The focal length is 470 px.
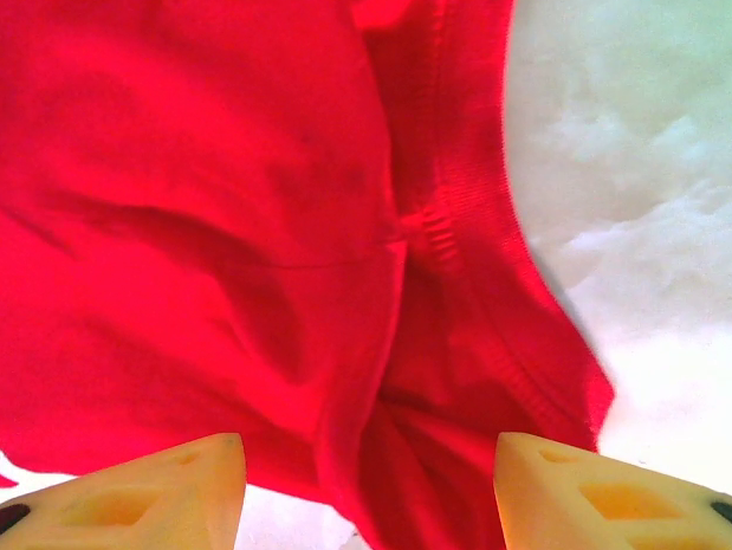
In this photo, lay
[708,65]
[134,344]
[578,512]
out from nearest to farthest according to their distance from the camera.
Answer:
[578,512] → [708,65] → [134,344]

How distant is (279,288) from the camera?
0.476ft

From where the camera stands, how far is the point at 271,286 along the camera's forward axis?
0.145 metres

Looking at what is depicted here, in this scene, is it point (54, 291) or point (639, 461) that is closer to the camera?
point (639, 461)

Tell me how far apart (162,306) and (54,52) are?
0.283 feet

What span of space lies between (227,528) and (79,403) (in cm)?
10.7

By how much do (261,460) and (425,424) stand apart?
0.055 m

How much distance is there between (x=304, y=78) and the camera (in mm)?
136

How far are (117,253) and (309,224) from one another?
64mm

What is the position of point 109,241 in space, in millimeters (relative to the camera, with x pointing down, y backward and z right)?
(-11, -149, -83)

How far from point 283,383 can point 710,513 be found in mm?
108

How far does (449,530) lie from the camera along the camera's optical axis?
0.130 meters

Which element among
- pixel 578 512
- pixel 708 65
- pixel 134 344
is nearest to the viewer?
pixel 578 512

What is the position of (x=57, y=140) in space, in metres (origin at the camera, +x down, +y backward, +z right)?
(-0.043, -0.148, -0.099)

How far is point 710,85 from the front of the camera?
12.2cm

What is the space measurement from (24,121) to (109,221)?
0.043m

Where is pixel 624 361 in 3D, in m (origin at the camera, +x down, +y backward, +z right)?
(0.025, -0.134, 0.075)

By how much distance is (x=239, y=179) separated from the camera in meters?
0.141

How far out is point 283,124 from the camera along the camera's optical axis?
137 mm

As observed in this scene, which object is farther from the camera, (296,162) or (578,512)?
(296,162)

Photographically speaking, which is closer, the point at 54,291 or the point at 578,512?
the point at 578,512

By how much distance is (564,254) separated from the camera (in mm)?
133

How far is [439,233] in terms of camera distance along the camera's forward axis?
0.134 m
